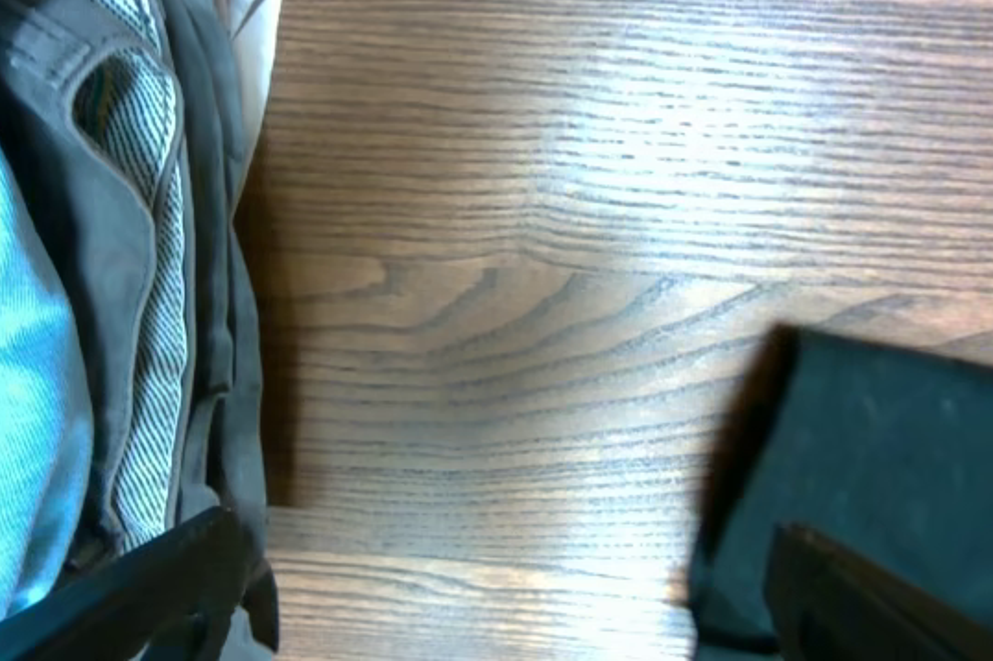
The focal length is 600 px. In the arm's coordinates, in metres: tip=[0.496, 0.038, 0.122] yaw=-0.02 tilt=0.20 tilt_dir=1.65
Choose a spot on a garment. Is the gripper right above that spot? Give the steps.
Garment: pixel (4, 414)
Spot straight below the gripper: (514, 335)
Error right in the picture ≈ -0.113 m
Error up in the picture ≈ 0.004 m
Picture right, in the arm's axes = (cos(yaw), sin(yaw)) = (cos(-0.02), sin(-0.02)) = (1.000, -0.020)
Picture up, in the arm's axes = (-sin(yaw), cos(yaw)) = (0.020, 1.000)
Move = error right × picture right + error up × picture up = -0.113 × (1.000, -0.020) + 0.004 × (0.020, 1.000) = (-0.113, 0.006) m
Target = tip + move = (0.496, 0.038) + (-0.113, 0.006) = (0.383, 0.044) m
Length of the move = √((-0.113)² + 0.006²) = 0.113 m
Lined up (within 0.02 m)? 0.113 ≥ 0.02, so no
